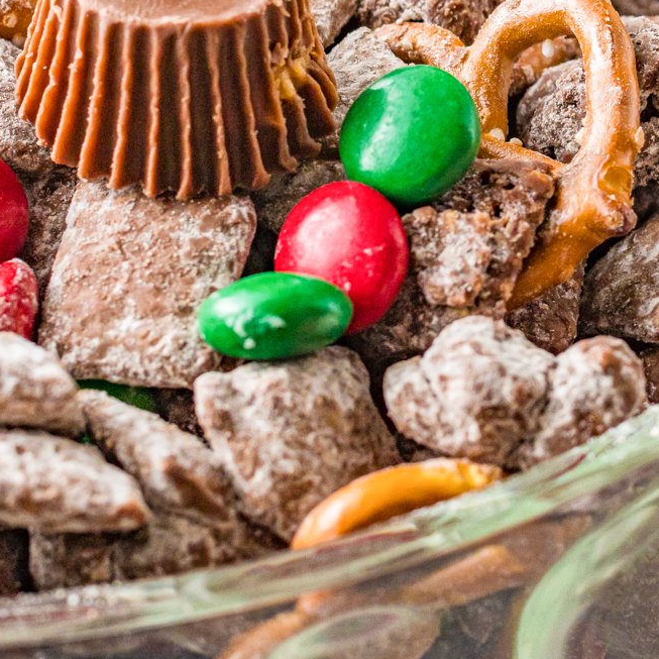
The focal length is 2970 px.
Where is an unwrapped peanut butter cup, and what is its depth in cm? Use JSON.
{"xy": [175, 45], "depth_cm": 26.0}
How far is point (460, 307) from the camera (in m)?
0.260
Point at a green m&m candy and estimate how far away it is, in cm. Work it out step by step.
Location: (275, 317)
Opposite edges: (200, 322), (352, 309)
Size in pixels = √((352 - 200)² + (322 - 309)²) = 153 px
Actual size ≈ 1.3 cm
Depth = focal length · actual size / size in pixels = 2970 · 1.3 / 153 = 25.2 cm
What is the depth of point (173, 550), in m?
0.244
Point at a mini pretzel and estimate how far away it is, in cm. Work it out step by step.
Location: (600, 127)
Opposite edges: (510, 0), (600, 244)
Size in pixels = √((600 - 510)² + (244 - 0)²) = 260 px
Actual size ≈ 2.3 cm
Depth = focal length · actual size / size in pixels = 2970 · 2.3 / 260 = 26.3 cm
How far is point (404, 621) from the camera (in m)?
0.238
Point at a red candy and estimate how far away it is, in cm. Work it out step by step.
Location: (348, 245)
Opposite edges: (305, 197), (393, 299)
Size in pixels = √((393 - 305)² + (299 - 197)²) = 135 px
Actual size ≈ 1.2 cm
Depth = focal length · actual size / size in pixels = 2970 · 1.2 / 135 = 26.4 cm
